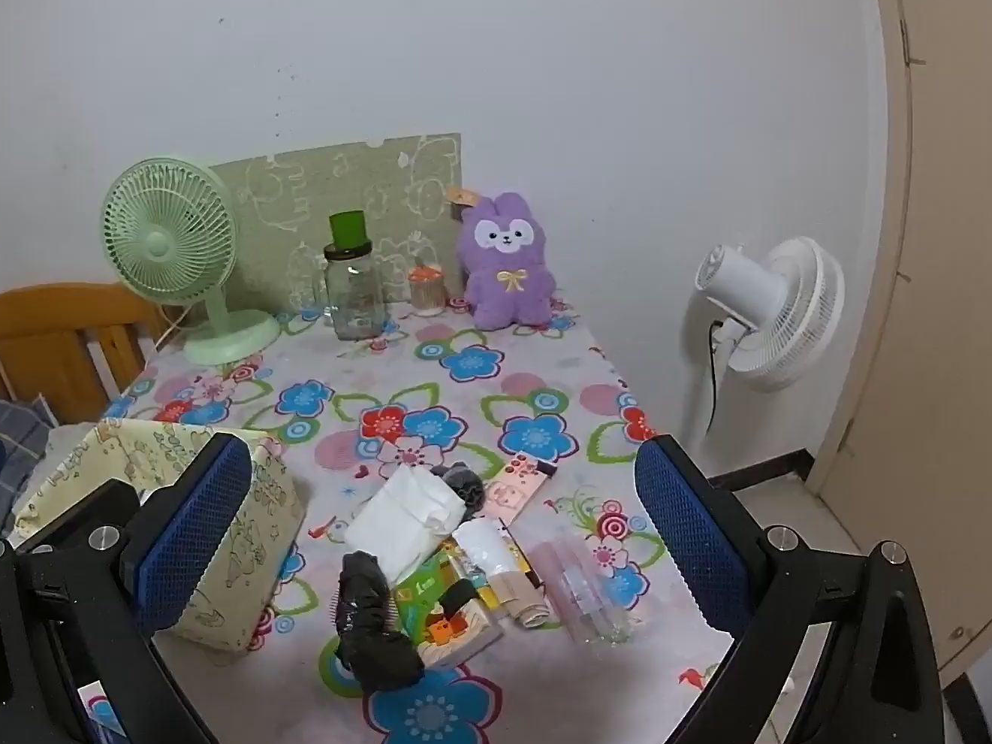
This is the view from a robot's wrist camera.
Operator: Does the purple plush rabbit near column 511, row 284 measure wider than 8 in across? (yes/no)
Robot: No.
